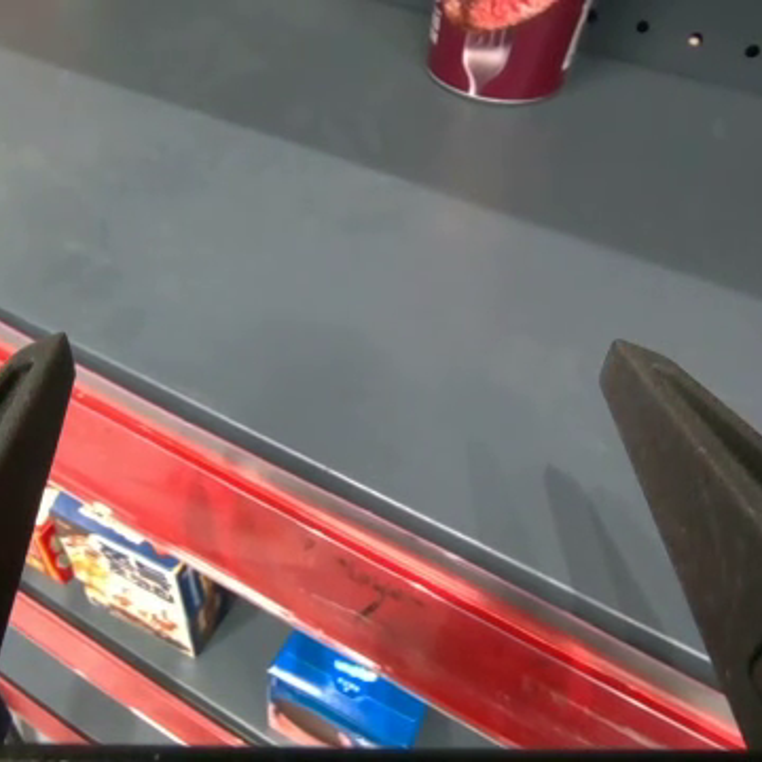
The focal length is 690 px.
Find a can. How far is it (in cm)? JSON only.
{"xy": [500, 41], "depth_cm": 30.1}
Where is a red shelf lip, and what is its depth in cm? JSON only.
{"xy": [504, 663], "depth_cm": 15.8}
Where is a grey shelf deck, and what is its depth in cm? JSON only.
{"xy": [346, 255], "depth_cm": 23.8}
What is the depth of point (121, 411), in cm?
19.3
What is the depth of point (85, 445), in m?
0.205
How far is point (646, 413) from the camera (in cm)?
10.9
